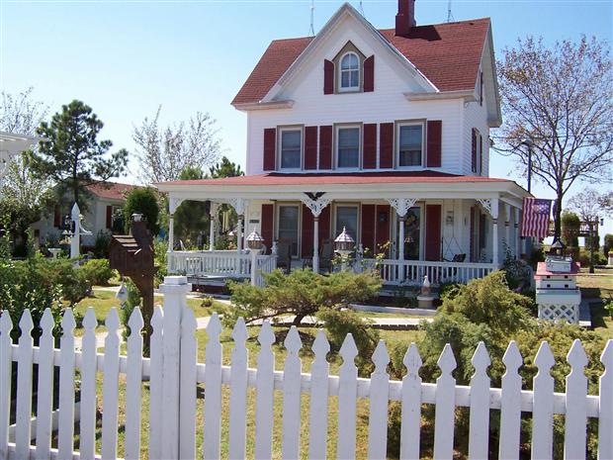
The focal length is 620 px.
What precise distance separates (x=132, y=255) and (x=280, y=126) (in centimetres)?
1437

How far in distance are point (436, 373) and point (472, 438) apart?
6.22ft

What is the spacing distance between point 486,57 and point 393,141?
18.4ft

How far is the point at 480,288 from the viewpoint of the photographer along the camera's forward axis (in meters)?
6.20

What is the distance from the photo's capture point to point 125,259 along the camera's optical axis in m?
6.91

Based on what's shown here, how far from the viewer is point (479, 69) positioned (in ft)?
64.1

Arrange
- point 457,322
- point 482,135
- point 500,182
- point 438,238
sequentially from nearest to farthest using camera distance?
point 457,322
point 500,182
point 438,238
point 482,135

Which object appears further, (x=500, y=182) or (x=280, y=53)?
(x=280, y=53)

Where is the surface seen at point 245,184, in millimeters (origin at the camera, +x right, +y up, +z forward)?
(-1669, 1248, 17078)

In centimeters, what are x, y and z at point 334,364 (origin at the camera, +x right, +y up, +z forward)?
(36, -169, 784)

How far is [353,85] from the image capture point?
20.0 metres

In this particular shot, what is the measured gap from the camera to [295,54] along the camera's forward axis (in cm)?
2264

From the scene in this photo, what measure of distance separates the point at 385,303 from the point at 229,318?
22.3ft

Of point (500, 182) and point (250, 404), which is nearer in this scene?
point (250, 404)

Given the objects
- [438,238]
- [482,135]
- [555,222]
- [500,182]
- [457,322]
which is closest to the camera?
[457,322]

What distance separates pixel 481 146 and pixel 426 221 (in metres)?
5.72

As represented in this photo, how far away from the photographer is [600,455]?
3.29m

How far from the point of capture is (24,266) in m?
6.63

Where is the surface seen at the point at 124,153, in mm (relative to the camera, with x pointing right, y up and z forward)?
(-10976, 4581, 37438)

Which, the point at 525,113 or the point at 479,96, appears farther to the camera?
the point at 525,113

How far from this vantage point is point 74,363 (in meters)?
4.16

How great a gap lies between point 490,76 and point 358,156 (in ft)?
22.7

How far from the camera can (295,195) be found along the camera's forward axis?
17234mm
